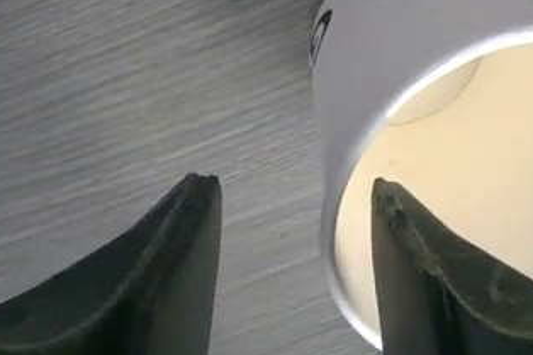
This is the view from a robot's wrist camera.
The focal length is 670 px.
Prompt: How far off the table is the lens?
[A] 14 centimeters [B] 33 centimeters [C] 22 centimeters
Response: [C]

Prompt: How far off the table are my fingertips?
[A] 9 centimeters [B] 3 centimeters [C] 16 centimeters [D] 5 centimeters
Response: [A]

